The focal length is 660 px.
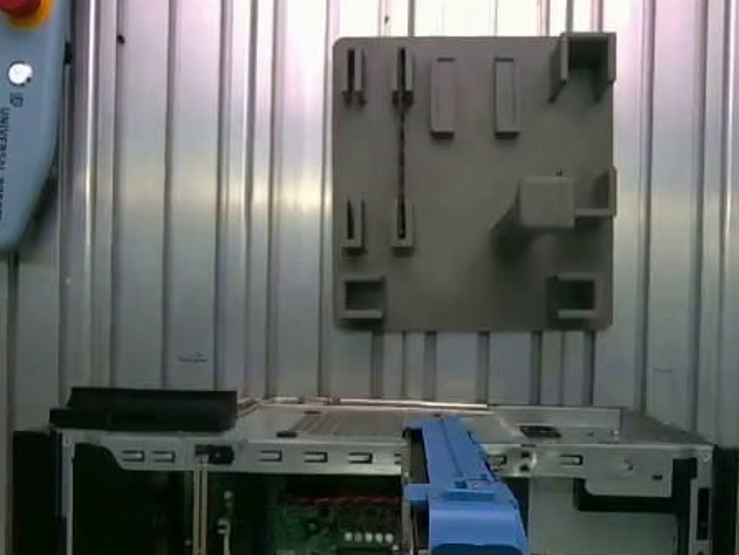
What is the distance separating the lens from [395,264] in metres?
0.489

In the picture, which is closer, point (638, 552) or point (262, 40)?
point (638, 552)

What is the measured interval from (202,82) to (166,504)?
316 mm

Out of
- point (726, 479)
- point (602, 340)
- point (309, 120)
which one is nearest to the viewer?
point (726, 479)

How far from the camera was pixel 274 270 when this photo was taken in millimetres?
507

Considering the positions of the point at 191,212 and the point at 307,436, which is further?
the point at 191,212

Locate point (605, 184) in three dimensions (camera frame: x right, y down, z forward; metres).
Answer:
(0.165, -0.065, 0.455)

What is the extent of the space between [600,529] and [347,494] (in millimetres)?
205

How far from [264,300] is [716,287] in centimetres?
34.1

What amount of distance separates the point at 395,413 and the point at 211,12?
0.332 metres

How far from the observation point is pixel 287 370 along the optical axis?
0.498m

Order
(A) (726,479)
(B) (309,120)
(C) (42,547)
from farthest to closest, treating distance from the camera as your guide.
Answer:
(B) (309,120), (C) (42,547), (A) (726,479)

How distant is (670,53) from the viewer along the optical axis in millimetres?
494

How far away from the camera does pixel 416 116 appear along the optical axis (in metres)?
0.495

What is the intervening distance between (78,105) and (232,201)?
13.9cm

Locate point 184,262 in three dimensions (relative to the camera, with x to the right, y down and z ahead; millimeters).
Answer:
(-139, -11, 511)

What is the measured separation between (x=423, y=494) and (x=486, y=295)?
0.346m

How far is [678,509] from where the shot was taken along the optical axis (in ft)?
1.024

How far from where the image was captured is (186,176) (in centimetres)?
51.5

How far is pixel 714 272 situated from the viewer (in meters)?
0.478

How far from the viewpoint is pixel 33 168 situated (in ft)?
1.586

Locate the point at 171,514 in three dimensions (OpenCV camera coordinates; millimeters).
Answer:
(-145, 173, 477)

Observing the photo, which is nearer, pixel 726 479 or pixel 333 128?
pixel 726 479
